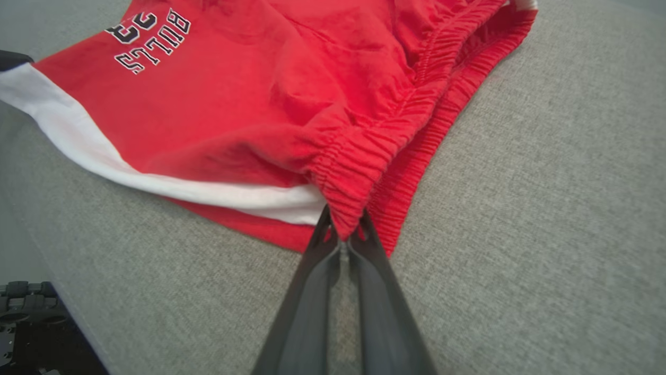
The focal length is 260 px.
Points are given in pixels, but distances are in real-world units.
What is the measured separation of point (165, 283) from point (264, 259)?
44 millimetres

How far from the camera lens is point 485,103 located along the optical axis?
129 millimetres

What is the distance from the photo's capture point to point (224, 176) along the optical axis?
11.6 cm

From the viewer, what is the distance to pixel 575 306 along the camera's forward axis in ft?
0.280

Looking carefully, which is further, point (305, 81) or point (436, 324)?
point (305, 81)

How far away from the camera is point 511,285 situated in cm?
9.0

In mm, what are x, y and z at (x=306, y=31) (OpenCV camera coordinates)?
(-15, -89, 147)

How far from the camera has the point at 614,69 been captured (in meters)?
0.140

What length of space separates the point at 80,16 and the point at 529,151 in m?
0.373

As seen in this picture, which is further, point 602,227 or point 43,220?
point 43,220

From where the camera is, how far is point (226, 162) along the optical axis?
113 mm

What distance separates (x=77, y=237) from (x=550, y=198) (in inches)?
8.62

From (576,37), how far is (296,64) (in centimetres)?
17.9

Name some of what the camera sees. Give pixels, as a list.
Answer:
- waistband (366,150)

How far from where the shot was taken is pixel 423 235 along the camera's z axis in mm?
102

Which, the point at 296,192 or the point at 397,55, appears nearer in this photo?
the point at 296,192

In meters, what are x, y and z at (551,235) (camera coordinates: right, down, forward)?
(0.083, 0.018, 0.096)

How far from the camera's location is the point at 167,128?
13.7cm
